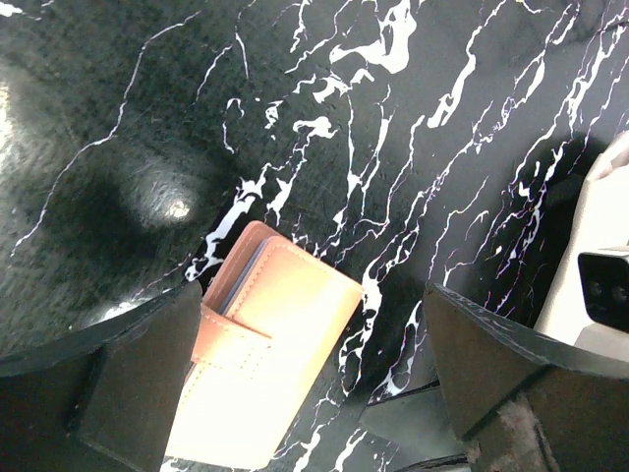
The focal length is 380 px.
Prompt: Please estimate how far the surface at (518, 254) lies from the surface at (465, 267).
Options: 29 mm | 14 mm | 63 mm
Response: 63 mm

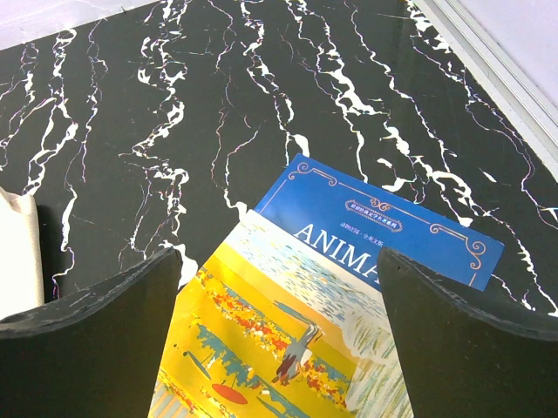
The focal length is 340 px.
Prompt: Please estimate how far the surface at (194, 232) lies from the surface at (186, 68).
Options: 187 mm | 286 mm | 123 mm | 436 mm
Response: 187 mm

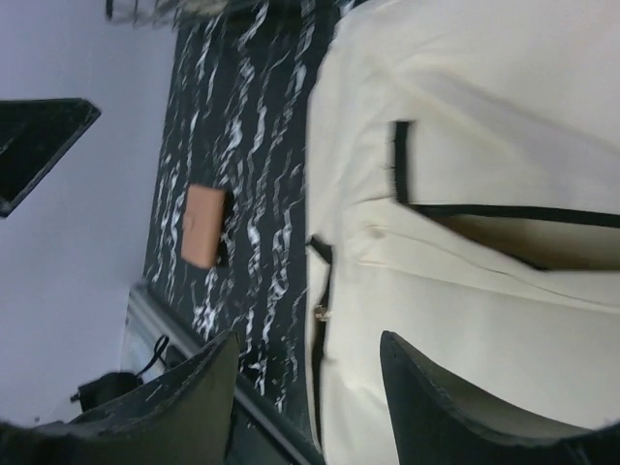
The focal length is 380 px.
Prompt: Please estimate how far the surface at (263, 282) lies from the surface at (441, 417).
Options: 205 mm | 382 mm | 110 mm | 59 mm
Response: 382 mm

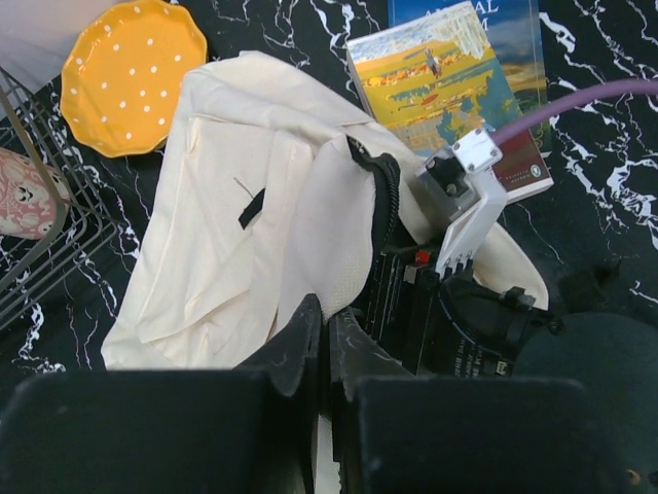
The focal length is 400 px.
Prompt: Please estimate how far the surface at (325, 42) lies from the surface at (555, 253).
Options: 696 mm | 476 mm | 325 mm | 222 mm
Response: 325 mm

